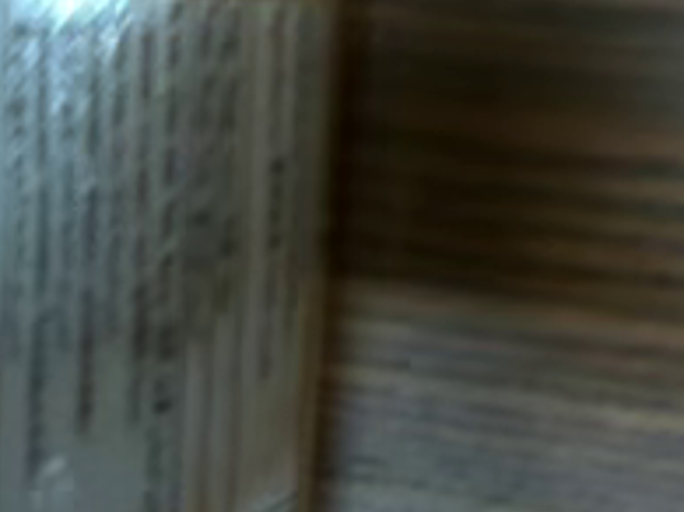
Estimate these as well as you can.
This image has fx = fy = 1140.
[INFO] farther one between the point at <240, 261> and the point at <331, 398>: the point at <331, 398>
[INFO] est. distance the point at <671, 457> to the point at <240, 261>: 2.1 in
[INFO] range to the point at <33, 229>: 3.9 in
[INFO] the point at <647, 170> range from camera: 4.7 in
[INFO] the point at <671, 457> depth from viewpoint: 4.9 in
[INFO] distance the point at <647, 170> to the point at <33, 229>: 2.4 in
[INFO] depth reading for the point at <359, 376>: 5.1 in
